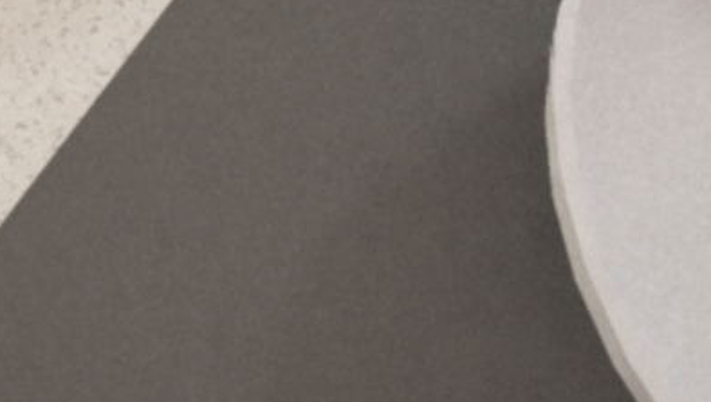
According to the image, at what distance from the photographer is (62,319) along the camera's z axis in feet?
0.54

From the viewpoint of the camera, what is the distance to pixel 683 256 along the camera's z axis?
0.599 ft

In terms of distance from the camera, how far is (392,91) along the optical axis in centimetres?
19.0

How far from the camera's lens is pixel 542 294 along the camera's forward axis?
18.0 cm

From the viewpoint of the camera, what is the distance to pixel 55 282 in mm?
165

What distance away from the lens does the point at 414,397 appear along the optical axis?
0.17 meters

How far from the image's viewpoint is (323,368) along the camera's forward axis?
6.60 inches

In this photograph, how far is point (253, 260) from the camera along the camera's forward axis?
173 mm
